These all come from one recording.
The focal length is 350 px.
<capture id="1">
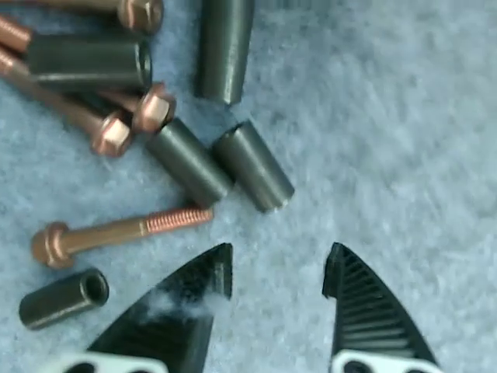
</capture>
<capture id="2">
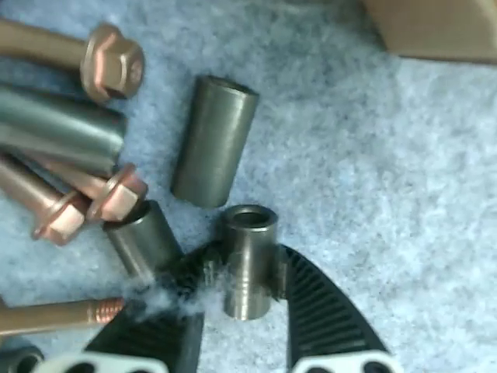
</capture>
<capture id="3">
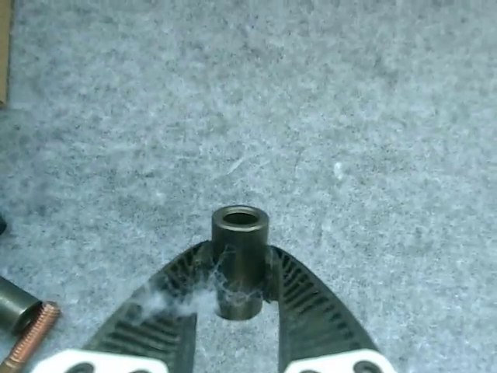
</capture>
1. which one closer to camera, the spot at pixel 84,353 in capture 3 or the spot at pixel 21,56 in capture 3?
the spot at pixel 84,353 in capture 3
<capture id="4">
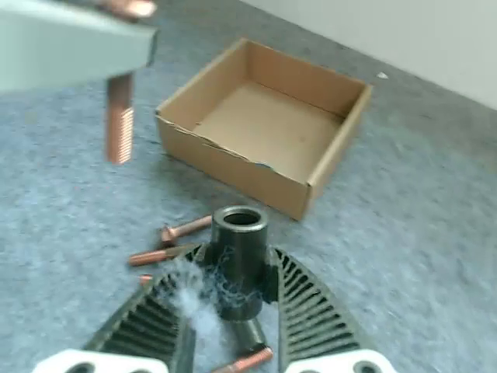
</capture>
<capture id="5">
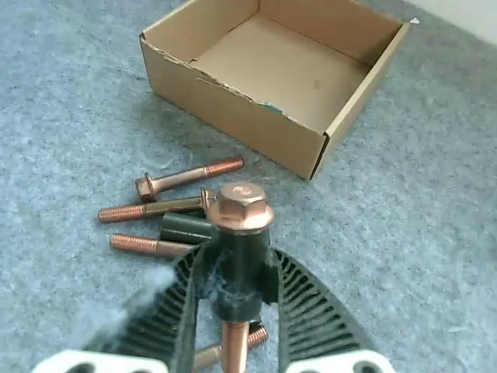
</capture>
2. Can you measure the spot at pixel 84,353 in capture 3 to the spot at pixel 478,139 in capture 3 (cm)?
20.0 cm
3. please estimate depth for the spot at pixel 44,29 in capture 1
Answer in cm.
12.7 cm
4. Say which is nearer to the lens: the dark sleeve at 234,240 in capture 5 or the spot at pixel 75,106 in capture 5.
the dark sleeve at 234,240 in capture 5
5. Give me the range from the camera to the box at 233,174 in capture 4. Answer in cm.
30.1 cm
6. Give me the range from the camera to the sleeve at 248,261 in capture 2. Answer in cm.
10.1 cm
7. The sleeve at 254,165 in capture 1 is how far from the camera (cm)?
13.1 cm
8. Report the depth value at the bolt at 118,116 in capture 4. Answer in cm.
13.3 cm
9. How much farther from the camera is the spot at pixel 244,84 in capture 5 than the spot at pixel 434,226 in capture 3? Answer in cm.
11.8 cm
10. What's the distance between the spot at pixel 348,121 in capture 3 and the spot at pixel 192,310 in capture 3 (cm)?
13.3 cm
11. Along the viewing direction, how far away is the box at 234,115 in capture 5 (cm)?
24.2 cm
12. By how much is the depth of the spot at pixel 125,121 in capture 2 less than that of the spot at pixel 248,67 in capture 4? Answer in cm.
31.0 cm
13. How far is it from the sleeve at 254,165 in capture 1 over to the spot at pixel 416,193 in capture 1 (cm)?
7.3 cm
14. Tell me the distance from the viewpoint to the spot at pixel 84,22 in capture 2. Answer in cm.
9.4 cm
